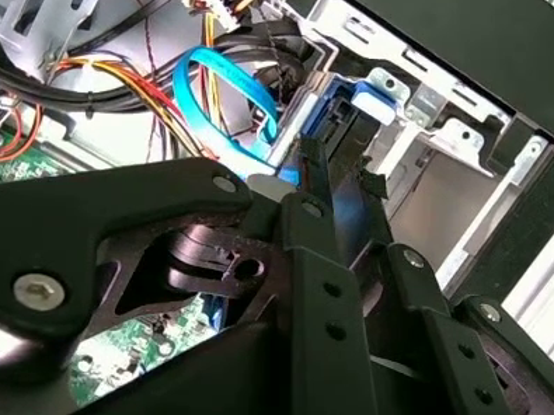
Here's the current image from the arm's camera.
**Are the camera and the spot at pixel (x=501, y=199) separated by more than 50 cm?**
no

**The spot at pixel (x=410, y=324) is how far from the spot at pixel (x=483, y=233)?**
around 12.7 cm

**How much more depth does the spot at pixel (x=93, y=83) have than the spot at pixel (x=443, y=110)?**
around 13.6 cm

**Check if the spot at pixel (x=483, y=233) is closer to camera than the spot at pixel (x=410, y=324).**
no

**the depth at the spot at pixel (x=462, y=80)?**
around 20.1 cm

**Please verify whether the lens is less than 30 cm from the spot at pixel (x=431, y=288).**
yes

